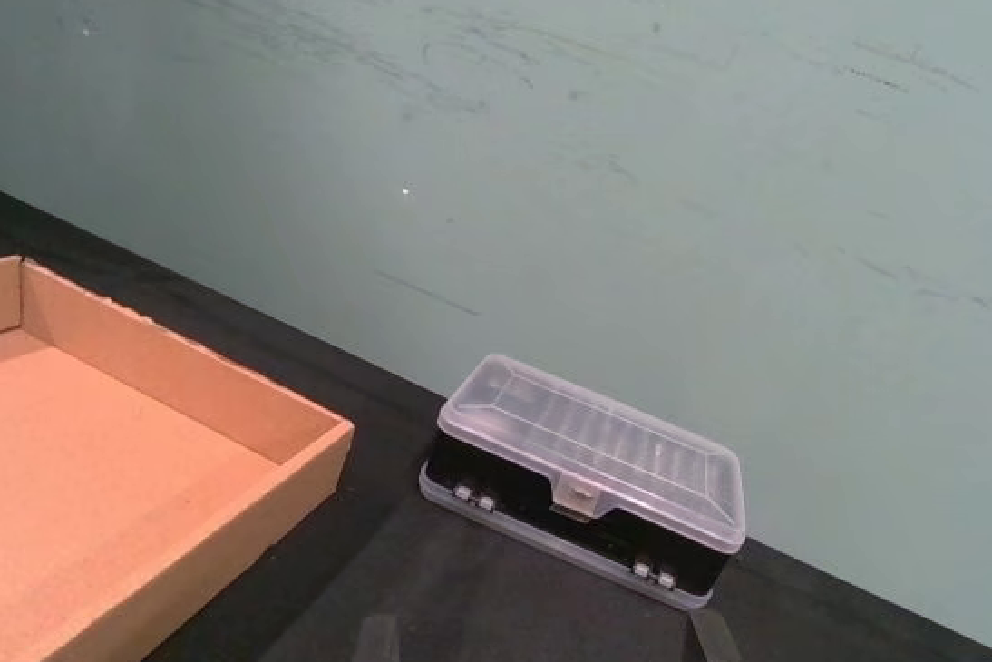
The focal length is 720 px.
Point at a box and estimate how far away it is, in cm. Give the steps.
Pixel: (548, 461)
Opposite edges: (439, 415), (740, 545)
Span in pixels = √((740 - 439)² + (545 - 415)²) = 328 px
True span ≈ 15.0 cm
Depth = focal length × true span / span in pixels = 720 × 15.0 / 328 = 32.9 cm
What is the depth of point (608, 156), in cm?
62.8
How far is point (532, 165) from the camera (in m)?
0.654
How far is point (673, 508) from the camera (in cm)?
32.9
